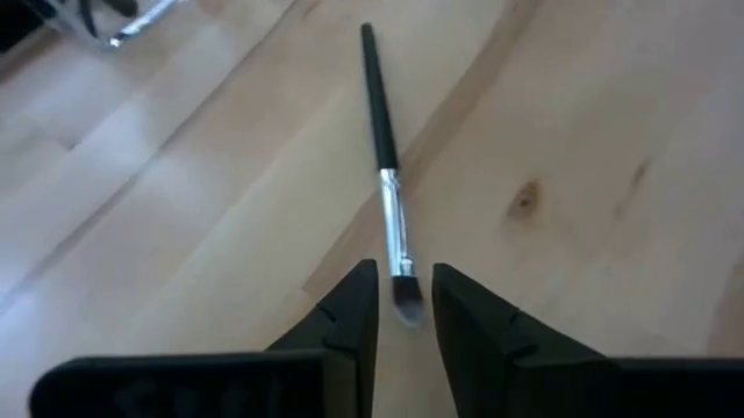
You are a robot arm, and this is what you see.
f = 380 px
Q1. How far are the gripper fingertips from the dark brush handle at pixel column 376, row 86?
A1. 8.7 centimeters.

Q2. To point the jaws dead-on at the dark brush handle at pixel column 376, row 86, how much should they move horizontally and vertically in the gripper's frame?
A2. 1.0 centimeters to the left, then 5.1 centimeters up.

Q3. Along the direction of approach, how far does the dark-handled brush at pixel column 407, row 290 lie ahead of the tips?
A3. 0.8 centimeters.

